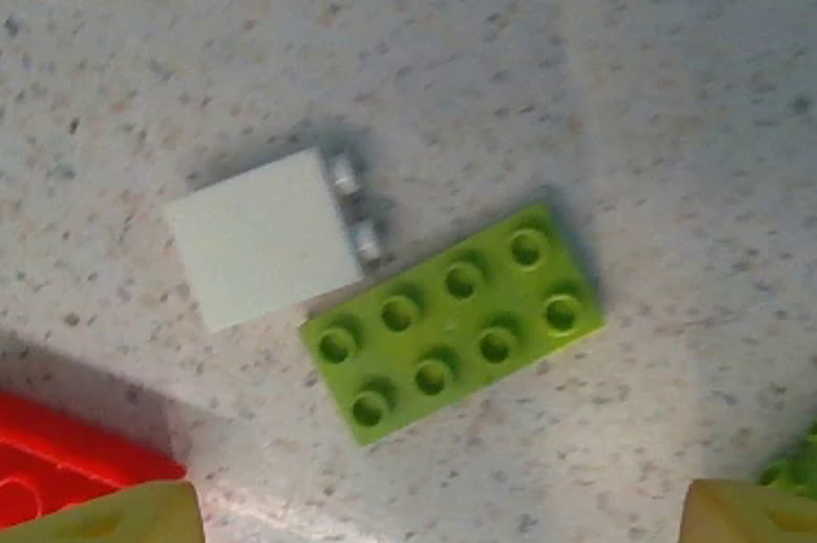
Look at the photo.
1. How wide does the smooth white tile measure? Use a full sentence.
The smooth white tile is approximately 3.1 cm in width.
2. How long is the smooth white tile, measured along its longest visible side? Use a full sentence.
In the real world, the longest dimension of the smooth white tile is about 4.4 cm.
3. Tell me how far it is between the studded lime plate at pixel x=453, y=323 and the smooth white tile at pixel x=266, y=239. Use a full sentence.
The smooth white tile lies at a distance from the studded lime plate of about 4.6 cm.
